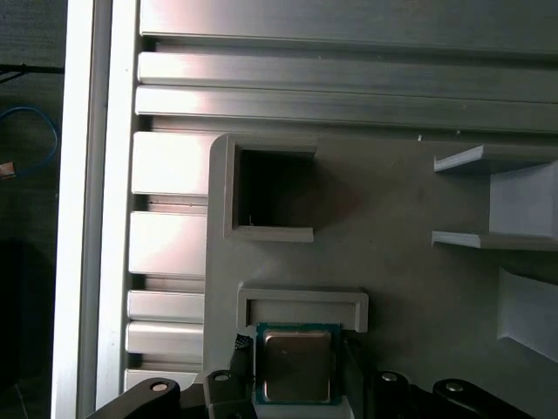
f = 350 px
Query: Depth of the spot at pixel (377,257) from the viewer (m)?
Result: 0.165 m
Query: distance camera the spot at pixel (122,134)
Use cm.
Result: 17.3 cm
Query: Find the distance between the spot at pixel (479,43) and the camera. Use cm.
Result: 17.1 cm
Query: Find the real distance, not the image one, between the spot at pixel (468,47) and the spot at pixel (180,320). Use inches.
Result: 7.8 in
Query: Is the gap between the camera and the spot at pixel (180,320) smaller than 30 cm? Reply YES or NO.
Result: YES
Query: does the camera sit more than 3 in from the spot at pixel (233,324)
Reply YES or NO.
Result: YES
